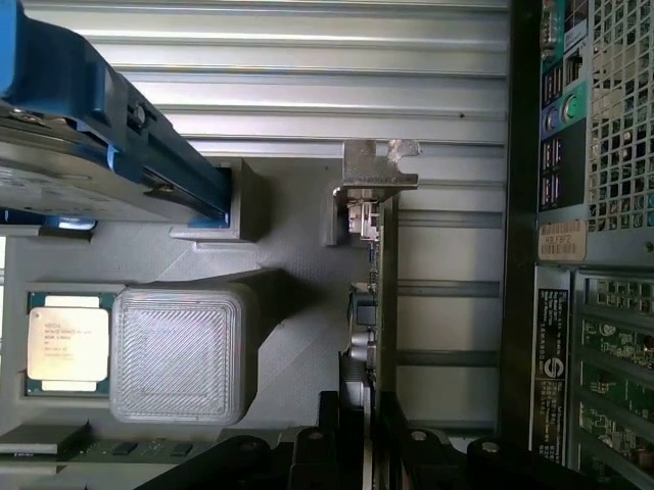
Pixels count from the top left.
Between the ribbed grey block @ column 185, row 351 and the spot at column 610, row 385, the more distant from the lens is the spot at column 610, row 385.
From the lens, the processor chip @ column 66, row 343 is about 8 inches away.
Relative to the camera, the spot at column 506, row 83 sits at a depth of 9 inches.
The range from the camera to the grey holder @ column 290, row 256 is 9 inches.
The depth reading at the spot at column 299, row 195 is 9 inches.
